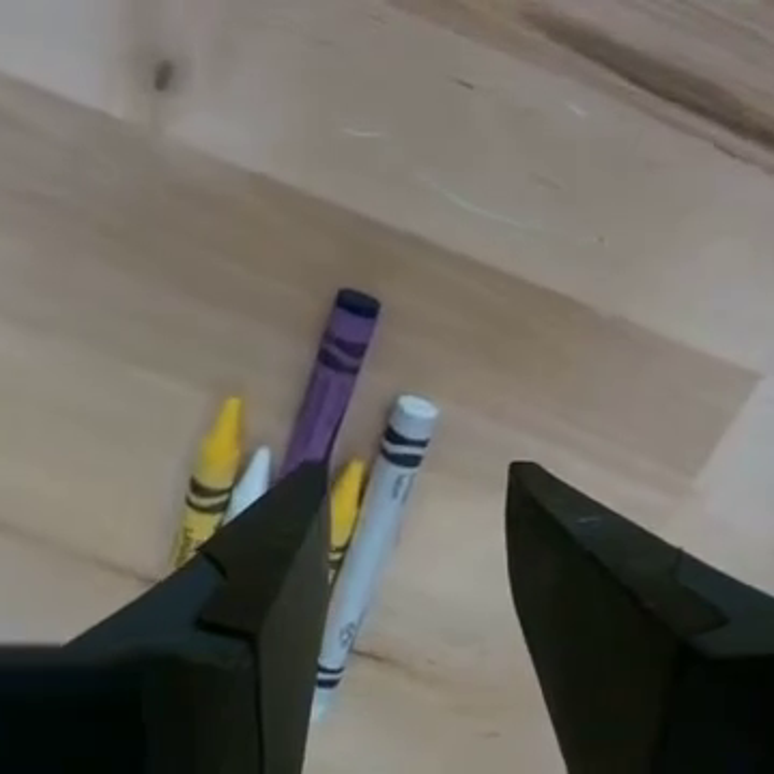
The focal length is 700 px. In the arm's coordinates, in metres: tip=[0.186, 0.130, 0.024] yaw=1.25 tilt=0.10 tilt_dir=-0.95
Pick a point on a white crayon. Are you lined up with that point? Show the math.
White crayon: at (405, 439)
Where the gripper would land: (430, 406)
Gap right in the picture ~ -0.004 m
Gap up in the picture ~ -0.007 m
Picture right, in the arm's axes = (cos(yaw), sin(yaw)) = (cos(1.25), sin(1.25)) = (0.315, 0.949)
Picture up, in the arm's axes = (-sin(yaw), cos(yaw)) = (-0.949, 0.315)
Move = gap right * picture right + gap up * picture up = -0.004 * (0.315, 0.949) + (-0.007) * (-0.949, 0.315) = (0.005, -0.006) m
New position = tip + move = (0.186, 0.130) + (0.005, -0.006) = (0.191, 0.124) m
Distance to move = sqrt(0.005**2 + (-0.006)**2) = 0.008 m
Lined up (within 0.02 m)? 0.008 < 0.02, so yes
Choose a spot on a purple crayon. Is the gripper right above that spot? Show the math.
Purple crayon: at (349, 334)
Where the gripper would land: (430, 406)
Gap right in the picture ~ -0.015 m
Gap up in the picture ~ 0.017 m
Picture right, in the arm's axes = (cos(yaw), sin(yaw)) = (cos(1.25), sin(1.25)) = (0.315, 0.949)
Picture up, in the arm's axes = (-sin(yaw), cos(yaw)) = (-0.949, 0.315)
Move = gap right * picture right + gap up * picture up = -0.015 * (0.315, 0.949) + 0.017 * (-0.949, 0.315) = (-0.021, -0.009) m
New position = tip + move = (0.186, 0.130) + (-0.021, -0.009) = (0.165, 0.121) m
Distance to move = sqrt((-0.021)**2 + (-0.009)**2) = 0.023 m
Lined up (within 0.02 m)? 0.023 >= 0.02, so no
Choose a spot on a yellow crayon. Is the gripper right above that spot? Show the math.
Yellow crayon: at (220, 459)
Where the gripper would land: (430, 406)
Gap right in the picture ~ -0.041 m
Gap up in the picture ~ -0.009 m
Picture right, in the arm's axes = (cos(yaw), sin(yaw)) = (cos(1.25), sin(1.25)) = (0.315, 0.949)
Picture up, in the arm's axes = (-sin(yaw), cos(yaw)) = (-0.949, 0.315)
Move = gap right * picture right + gap up * picture up = -0.041 * (0.315, 0.949) + (-0.009) * (-0.949, 0.315) = (-0.004, -0.042) m
New position = tip + move = (0.186, 0.130) + (-0.004, -0.042) = (0.182, 0.088) m
Distance to move = sqrt((-0.004)**2 + (-0.042)**2) = 0.042 m
Lined up (within 0.02 m)? 0.042 >= 0.02, so no
